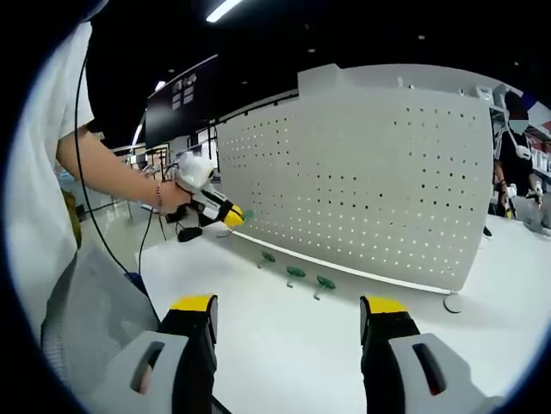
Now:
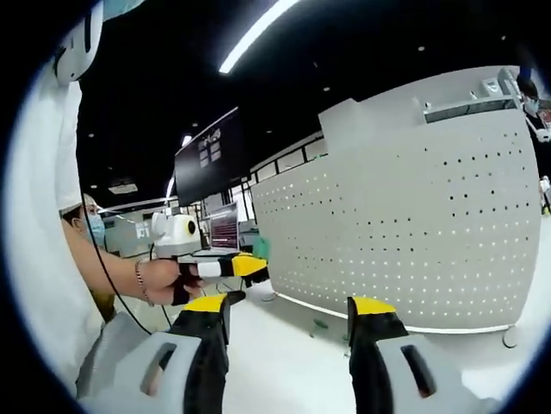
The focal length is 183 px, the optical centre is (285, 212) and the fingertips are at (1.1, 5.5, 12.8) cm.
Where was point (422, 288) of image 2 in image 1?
[372, 245]
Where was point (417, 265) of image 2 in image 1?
[368, 222]
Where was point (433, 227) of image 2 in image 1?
[389, 191]
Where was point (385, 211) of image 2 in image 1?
[344, 168]
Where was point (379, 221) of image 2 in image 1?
[336, 176]
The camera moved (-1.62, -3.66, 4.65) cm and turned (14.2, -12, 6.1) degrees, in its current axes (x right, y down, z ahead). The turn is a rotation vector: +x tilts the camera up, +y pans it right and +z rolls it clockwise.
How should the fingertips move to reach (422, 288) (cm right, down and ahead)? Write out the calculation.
In image 1: (372, 245)
Lens distortion: too large to triangulate
Estimated depth ≈ 23.1 cm
Right of the camera ≈ 23.8 cm
Down from the camera ≈ 13.3 cm
From the fingertips = (right, down, depth) - fingertips = (23.8, 13.3, 23.1) - (1.1, 5.5, 12.8) = (22.7, 7.8, 10.3) cm
Between the fingers? no
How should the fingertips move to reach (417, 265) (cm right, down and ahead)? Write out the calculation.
In image 1: (368, 222)
Lens distortion: too large to triangulate
Estimated depth ≈ 23.9 cm
Right of the camera ≈ 22.1 cm
Down from the camera ≈ 8.9 cm
From the fingertips = (right, down, depth) - fingertips = (22.1, 8.9, 23.9) - (1.1, 5.5, 12.8) = (21.0, 3.4, 11.1) cm
Between the fingers? no
